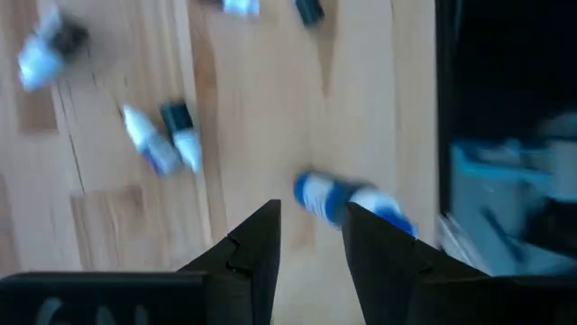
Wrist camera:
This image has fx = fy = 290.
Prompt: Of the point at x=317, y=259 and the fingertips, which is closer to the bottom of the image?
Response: the point at x=317, y=259

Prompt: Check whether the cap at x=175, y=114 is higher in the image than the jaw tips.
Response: yes

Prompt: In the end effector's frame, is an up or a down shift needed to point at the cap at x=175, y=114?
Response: up

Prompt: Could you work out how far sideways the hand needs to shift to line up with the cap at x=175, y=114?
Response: left: 8.7 centimetres

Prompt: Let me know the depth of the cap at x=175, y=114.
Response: 19.3 centimetres

